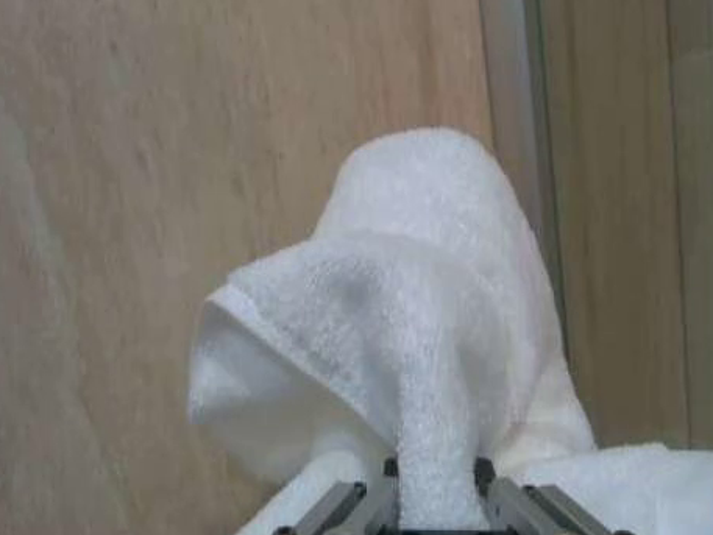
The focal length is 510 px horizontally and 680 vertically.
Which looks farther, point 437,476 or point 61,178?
point 61,178

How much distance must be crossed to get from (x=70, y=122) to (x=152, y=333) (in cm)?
7.6

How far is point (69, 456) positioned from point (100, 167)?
9.6 centimetres

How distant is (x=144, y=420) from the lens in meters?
0.25

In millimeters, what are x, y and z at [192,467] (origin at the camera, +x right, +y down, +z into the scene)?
(-83, 76, 265)

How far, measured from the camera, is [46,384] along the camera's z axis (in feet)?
0.75

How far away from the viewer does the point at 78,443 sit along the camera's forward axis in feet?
0.77

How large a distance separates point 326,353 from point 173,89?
134 mm

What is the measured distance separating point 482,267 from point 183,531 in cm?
18.2

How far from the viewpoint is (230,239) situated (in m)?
0.27

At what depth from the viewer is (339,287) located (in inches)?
7.15

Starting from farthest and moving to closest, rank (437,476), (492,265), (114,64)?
(114,64), (492,265), (437,476)

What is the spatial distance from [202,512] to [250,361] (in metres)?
0.11

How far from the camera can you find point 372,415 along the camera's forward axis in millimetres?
177

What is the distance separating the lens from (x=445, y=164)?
212mm

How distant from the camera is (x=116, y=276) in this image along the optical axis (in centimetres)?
24.2

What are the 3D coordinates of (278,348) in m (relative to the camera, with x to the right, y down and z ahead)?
(-0.028, 0.022, 0.187)

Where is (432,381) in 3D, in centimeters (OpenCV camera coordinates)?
(2.3, 2.6, 15.2)

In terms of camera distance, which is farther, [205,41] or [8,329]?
[205,41]

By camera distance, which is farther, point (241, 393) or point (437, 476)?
point (241, 393)

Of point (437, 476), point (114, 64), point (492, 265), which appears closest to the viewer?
point (437, 476)

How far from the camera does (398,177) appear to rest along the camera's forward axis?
8.41 inches

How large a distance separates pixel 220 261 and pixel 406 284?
13.4cm
